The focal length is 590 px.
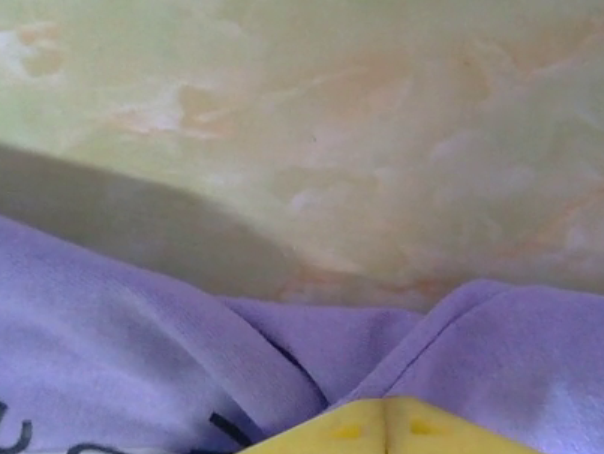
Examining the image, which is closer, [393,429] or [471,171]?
[393,429]

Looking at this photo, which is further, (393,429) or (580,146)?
(580,146)

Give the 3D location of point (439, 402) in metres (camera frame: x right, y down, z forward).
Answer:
(0.025, 0.031, 0.104)

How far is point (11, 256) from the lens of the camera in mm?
107

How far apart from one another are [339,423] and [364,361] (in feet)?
0.10

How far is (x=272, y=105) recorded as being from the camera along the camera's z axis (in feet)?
0.35

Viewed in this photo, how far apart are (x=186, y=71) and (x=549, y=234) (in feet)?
0.24

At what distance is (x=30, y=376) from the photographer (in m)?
0.12

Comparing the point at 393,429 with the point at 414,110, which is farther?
the point at 414,110

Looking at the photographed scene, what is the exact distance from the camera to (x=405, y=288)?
0.379 feet

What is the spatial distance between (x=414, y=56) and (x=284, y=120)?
0.087 ft

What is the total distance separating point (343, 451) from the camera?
0.07 metres

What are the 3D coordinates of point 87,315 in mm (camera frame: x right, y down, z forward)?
(-37, 15, 108)

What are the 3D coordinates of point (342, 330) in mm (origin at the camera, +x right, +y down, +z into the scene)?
(8, 20, 113)

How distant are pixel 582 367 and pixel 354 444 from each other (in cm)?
5.0

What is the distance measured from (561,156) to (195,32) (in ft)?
0.23

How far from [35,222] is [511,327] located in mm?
94

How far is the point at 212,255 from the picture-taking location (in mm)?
118

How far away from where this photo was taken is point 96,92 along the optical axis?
11.1 centimetres

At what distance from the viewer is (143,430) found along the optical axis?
11.8cm

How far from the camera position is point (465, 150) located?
0.10 metres
